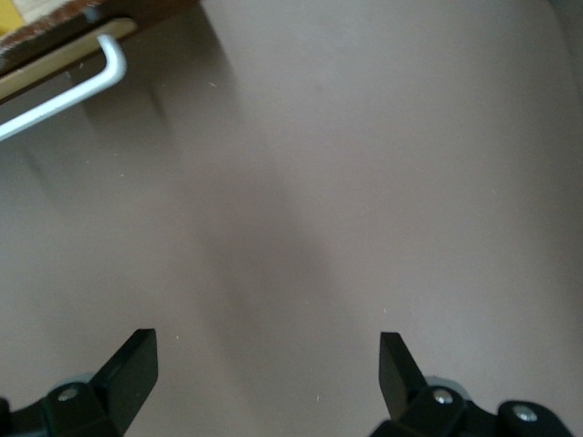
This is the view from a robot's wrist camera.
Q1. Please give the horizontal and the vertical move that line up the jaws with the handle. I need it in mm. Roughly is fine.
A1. 126 left / 144 up

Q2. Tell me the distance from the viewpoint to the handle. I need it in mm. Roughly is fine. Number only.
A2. 285

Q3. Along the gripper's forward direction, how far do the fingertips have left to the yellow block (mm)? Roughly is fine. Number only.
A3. 138

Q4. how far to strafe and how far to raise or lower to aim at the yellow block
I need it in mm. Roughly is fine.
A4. 206 left / 181 up

